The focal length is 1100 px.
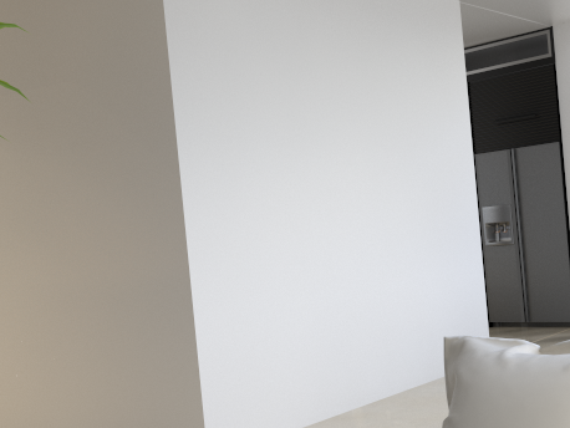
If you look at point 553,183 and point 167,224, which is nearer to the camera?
point 167,224

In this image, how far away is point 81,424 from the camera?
20.8 ft

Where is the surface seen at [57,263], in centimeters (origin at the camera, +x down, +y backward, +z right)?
(29, -639, -133)

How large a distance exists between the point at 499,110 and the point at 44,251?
6216mm

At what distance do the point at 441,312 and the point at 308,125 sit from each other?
2.14 m

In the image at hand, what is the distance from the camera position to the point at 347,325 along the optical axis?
7186 millimetres

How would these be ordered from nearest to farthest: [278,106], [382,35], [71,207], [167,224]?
[167,224] → [71,207] → [278,106] → [382,35]

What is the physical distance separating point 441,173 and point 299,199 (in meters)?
2.05

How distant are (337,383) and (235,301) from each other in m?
1.20

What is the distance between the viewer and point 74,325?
6.34 m

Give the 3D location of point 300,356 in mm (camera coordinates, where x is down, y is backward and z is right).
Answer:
(865, -6686, 94)

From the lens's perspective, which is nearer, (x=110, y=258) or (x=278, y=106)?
(x=110, y=258)

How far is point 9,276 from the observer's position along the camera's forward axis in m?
6.62

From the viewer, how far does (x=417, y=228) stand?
8.14 meters

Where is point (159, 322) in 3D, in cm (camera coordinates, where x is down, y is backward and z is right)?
(60, -599, -68)

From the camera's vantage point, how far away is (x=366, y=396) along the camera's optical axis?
7311 millimetres

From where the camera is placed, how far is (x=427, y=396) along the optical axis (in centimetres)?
744

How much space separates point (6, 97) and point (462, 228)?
12.7ft

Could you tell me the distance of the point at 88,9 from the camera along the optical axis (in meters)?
6.18

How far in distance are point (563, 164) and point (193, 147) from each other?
19.1 ft

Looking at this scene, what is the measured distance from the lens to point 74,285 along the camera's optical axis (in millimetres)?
6326

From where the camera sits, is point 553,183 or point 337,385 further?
point 553,183

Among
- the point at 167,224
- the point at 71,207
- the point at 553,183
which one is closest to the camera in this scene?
the point at 167,224
